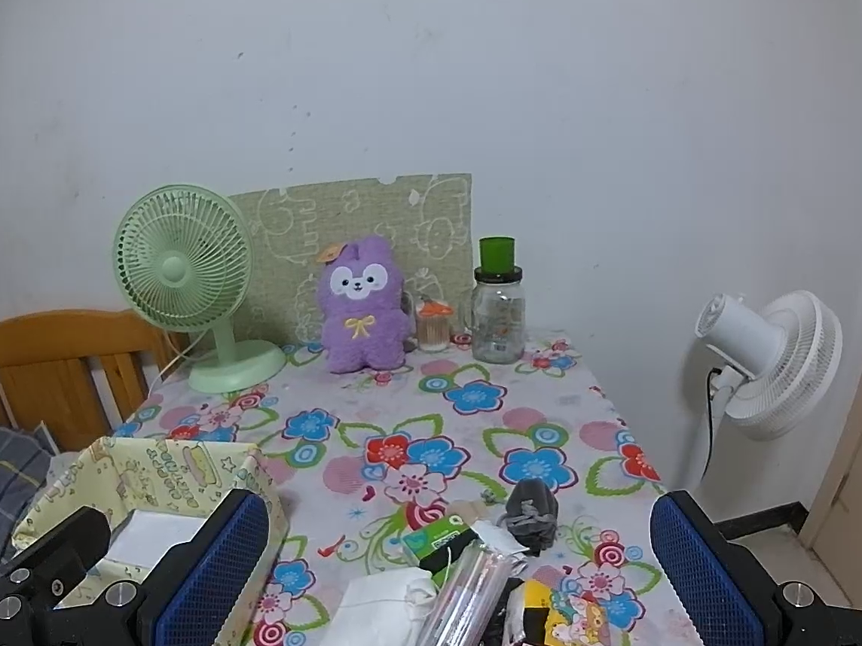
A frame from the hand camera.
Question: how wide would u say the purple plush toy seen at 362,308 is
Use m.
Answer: 0.131

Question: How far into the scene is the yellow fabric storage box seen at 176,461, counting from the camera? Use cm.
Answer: 36.4

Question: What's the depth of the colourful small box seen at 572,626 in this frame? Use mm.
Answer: 260

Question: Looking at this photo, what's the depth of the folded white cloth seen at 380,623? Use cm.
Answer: 27.3

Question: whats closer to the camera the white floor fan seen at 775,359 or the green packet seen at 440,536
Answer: green packet

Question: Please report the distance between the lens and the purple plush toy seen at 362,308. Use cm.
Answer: 69.4

